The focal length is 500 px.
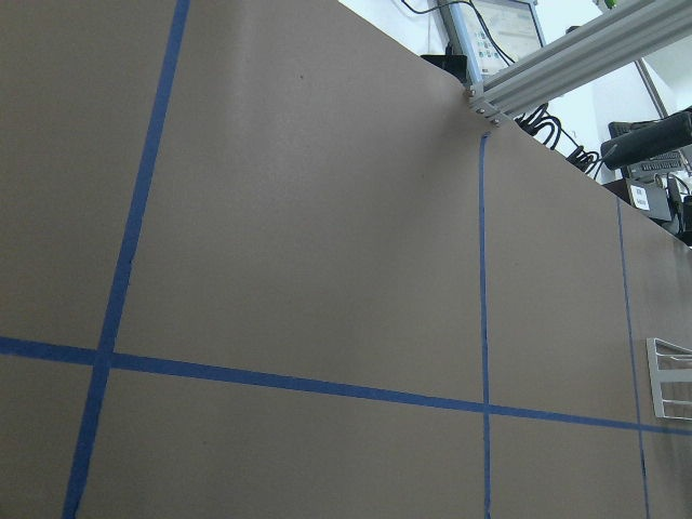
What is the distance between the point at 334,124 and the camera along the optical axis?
0.49 metres

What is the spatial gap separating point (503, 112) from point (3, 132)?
0.55m

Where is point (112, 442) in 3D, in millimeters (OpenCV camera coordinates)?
(-147, 114, 316)

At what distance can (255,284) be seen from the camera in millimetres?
403

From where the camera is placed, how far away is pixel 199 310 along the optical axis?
1.212 ft

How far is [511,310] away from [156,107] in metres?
0.46

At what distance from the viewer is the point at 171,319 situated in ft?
1.17

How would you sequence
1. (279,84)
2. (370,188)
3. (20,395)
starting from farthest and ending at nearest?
(370,188), (279,84), (20,395)

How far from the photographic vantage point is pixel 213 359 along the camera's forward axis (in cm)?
36.9

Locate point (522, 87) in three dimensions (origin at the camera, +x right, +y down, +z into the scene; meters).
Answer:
(0.210, -0.209, 0.600)

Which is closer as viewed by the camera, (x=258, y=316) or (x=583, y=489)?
(x=258, y=316)

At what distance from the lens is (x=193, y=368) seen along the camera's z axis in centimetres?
35.8

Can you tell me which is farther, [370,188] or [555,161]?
[555,161]

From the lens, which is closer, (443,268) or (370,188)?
(370,188)

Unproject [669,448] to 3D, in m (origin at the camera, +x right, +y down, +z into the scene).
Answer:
(0.544, 0.313, 0.842)

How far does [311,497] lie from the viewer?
0.40 metres

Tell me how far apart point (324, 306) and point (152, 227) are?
0.16 metres

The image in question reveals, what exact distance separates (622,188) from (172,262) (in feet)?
3.31

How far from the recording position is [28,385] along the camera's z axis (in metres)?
0.29

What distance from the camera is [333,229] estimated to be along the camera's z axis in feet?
1.53

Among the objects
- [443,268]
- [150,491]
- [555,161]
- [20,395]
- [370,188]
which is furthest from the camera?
[555,161]

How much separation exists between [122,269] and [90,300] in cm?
2.9

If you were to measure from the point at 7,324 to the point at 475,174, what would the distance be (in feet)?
1.69
